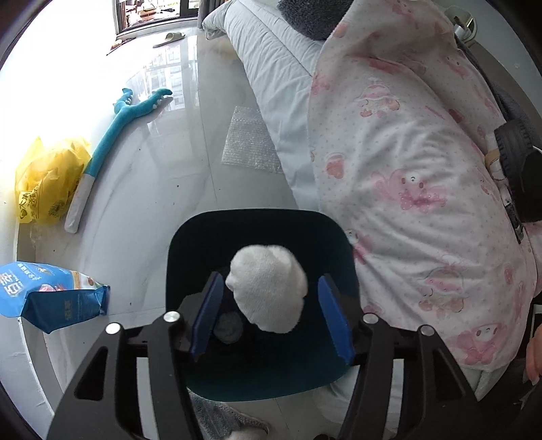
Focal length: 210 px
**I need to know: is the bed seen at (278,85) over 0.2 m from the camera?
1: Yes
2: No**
1: Yes

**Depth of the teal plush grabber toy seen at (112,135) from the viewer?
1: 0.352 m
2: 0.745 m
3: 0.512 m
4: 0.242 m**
3: 0.512 m

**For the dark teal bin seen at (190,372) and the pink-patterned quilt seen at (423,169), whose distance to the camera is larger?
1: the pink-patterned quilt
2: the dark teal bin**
2: the dark teal bin

